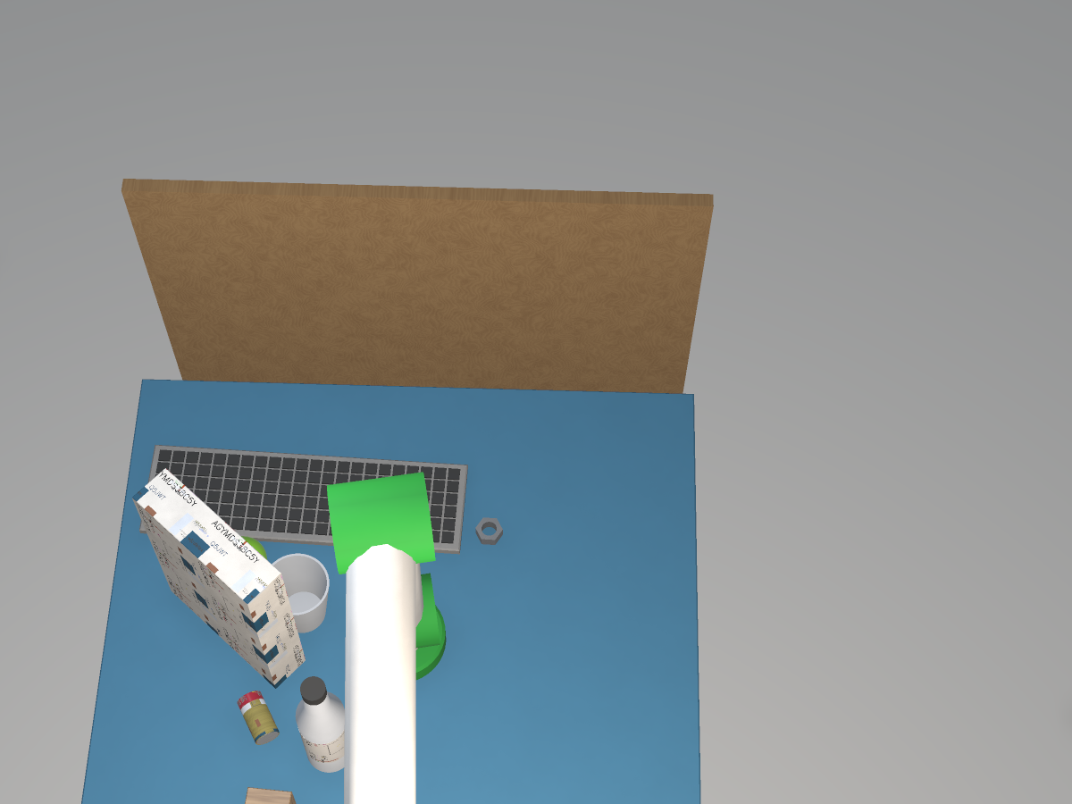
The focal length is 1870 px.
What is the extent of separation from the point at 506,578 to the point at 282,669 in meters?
0.323

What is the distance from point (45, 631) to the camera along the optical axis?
3233mm

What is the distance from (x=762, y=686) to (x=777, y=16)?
1470 millimetres

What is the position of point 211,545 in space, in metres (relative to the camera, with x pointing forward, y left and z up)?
(2.209, 0.384, -0.169)

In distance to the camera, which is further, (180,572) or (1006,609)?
(1006,609)

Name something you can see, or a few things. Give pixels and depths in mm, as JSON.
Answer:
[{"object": "bottle", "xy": [322, 725], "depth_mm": 2242}, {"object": "box", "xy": [221, 577], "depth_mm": 2189}]

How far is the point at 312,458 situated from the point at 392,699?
78.2cm

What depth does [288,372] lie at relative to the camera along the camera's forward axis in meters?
2.969

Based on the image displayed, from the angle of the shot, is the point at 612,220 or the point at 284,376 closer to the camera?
the point at 612,220

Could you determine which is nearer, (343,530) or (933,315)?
(343,530)

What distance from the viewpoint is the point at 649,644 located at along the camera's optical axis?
246.5 centimetres

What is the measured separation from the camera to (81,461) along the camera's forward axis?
3388mm

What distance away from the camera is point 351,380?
9.791 ft

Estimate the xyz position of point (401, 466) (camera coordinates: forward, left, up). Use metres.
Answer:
(2.567, 0.185, -0.089)

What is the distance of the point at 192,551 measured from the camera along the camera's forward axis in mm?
2205

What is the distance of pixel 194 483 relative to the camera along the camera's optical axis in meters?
2.555

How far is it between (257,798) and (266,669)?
0.165 meters

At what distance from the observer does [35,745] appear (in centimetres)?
313.6
